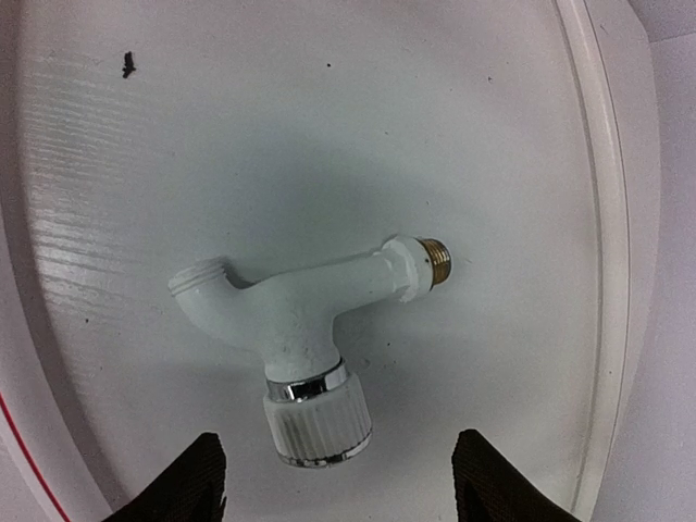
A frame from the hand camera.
the surface at (595,429) depth value: 28 cm.
the surface at (78,199) range from camera: 11 cm.
the surface at (473,58) range from camera: 18 cm.
real distance the surface at (473,58) to the surface at (258,474): 24 cm.
the surface at (258,474) depth estimate: 14 cm.
the surface at (606,280) depth from viewpoint: 26 cm.
straight-line distance the surface at (149,362) to the surface at (78,199): 6 cm.
the surface at (174,170) to the surface at (595,429) straight line: 40 cm.
